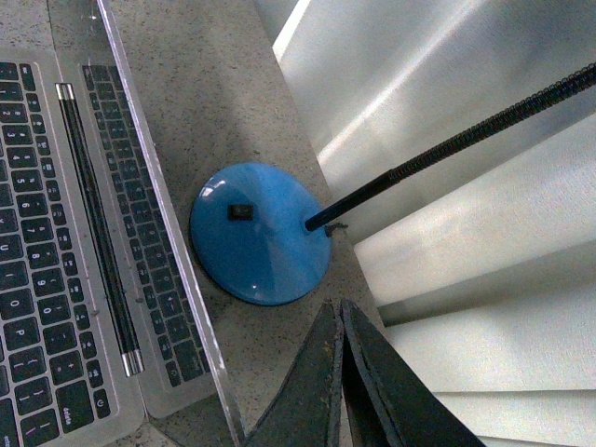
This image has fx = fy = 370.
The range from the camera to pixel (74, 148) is 291 millimeters.
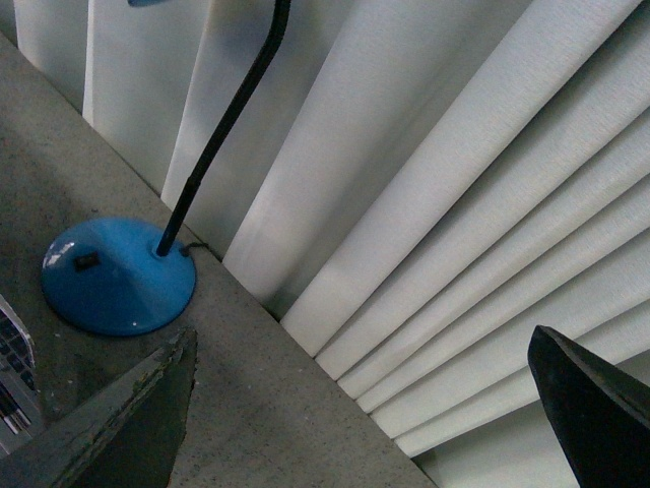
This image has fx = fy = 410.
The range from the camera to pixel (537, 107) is 228 millimeters.
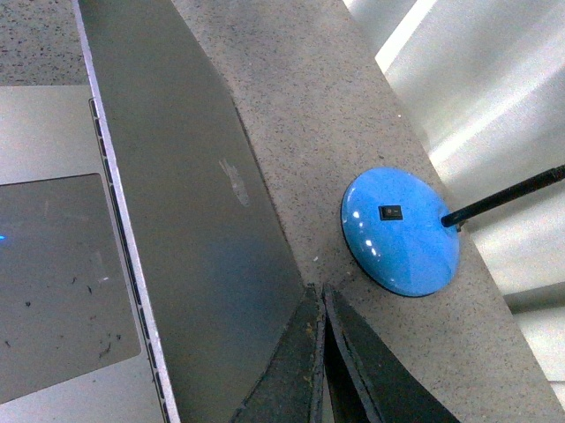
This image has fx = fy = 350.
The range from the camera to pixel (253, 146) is 343 millimeters.
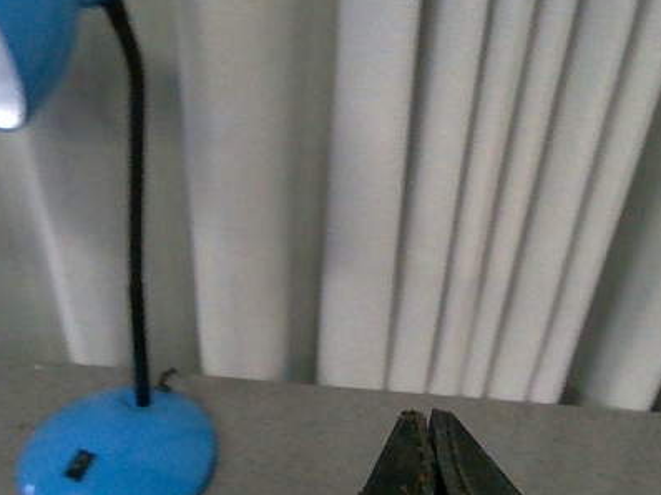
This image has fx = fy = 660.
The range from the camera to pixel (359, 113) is 433 millimeters.
